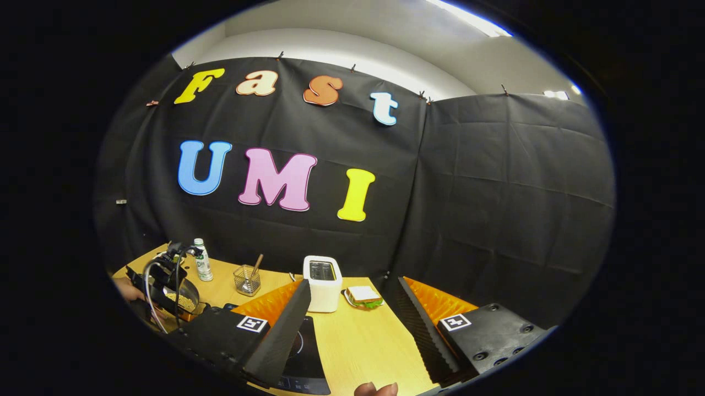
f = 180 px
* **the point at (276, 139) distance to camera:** 32.3 inches
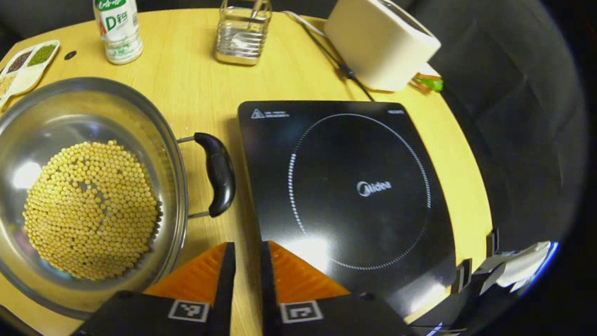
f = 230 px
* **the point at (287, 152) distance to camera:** 8.6 inches
